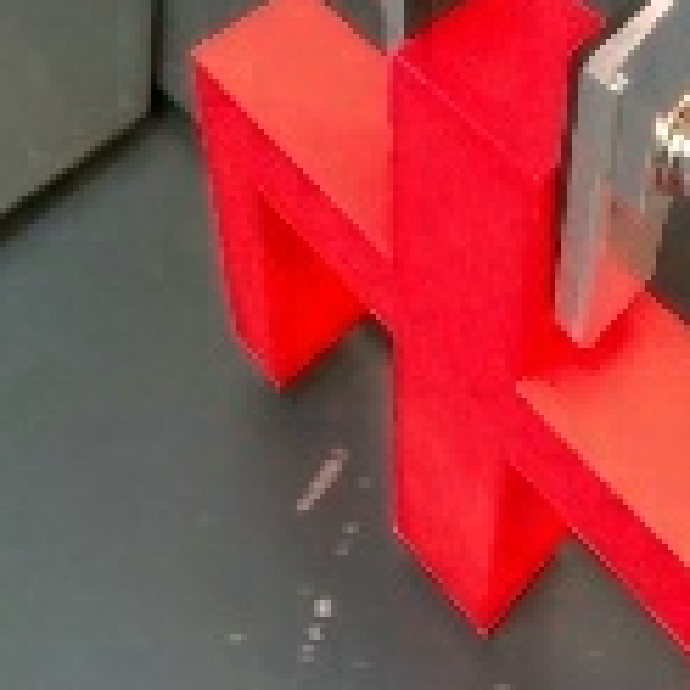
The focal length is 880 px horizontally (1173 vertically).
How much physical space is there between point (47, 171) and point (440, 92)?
0.18 metres

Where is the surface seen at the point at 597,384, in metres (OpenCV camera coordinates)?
(0.046, 0.005, 0.154)

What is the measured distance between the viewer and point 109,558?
8.69 inches

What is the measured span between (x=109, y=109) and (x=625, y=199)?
213 mm

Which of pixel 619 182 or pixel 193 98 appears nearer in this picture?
pixel 619 182

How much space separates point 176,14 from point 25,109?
2.14 inches

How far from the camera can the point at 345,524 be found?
0.724 feet

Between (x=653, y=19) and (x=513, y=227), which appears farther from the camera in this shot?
(x=513, y=227)

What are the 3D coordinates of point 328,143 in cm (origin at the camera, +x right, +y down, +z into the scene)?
(-0.3, -3.2, 19.0)

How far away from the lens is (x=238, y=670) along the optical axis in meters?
0.20

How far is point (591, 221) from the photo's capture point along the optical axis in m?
0.13

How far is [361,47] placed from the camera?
0.21 m

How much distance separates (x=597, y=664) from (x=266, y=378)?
10.6 cm

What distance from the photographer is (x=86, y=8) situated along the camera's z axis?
0.966ft

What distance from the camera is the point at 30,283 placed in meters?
0.27

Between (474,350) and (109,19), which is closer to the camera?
(474,350)

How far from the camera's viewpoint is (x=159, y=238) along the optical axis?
28.0cm

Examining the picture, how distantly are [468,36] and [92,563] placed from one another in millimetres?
135

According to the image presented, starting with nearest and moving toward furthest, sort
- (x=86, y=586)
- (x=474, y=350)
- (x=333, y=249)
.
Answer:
(x=474, y=350) < (x=333, y=249) < (x=86, y=586)

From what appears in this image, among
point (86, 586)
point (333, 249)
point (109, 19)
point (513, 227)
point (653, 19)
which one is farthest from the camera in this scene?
point (109, 19)

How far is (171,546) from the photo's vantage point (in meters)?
0.22

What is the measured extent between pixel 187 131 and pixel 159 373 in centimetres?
8.2

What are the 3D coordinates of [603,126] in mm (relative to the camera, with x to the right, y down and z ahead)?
(35, -22, 117)
